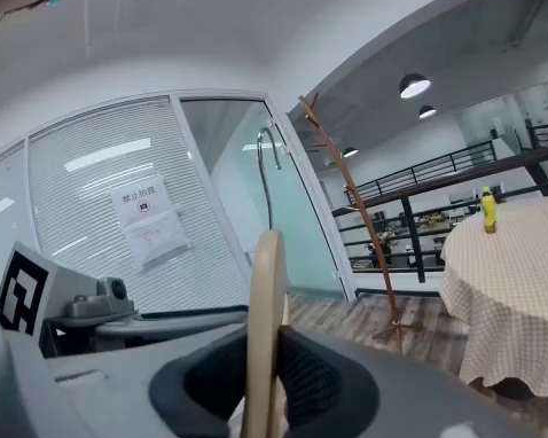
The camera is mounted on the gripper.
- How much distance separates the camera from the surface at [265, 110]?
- 1.81 m
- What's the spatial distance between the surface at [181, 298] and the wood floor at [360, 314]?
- 1.65 m
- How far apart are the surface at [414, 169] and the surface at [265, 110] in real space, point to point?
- 6.11 m
